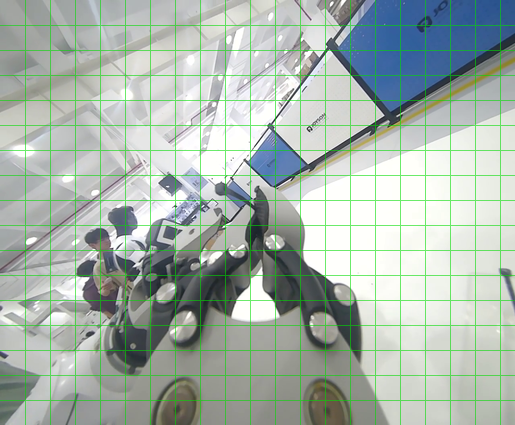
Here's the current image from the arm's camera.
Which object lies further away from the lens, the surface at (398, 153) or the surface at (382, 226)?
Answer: the surface at (398, 153)
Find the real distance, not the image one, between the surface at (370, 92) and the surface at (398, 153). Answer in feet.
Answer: 2.9 feet
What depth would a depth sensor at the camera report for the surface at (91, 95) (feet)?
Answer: 13.4 feet
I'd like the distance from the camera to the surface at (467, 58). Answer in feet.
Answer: 4.8 feet
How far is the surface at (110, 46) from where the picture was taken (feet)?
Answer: 13.9 feet
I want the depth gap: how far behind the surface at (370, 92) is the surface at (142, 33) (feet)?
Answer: 8.4 feet
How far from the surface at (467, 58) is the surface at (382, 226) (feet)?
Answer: 7.4 feet
